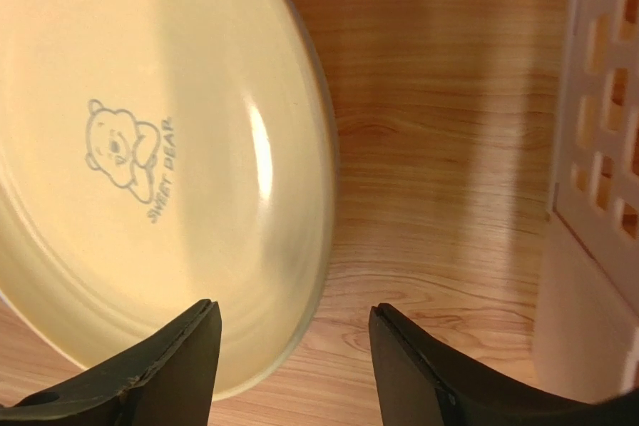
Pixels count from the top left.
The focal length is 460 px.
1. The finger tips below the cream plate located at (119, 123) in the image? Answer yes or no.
Yes.
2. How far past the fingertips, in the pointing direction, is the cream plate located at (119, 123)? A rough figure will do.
The approach-axis offset between the TCP and the cream plate is 8 cm.
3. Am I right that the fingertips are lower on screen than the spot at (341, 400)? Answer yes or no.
No.
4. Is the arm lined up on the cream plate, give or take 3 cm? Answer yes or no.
no
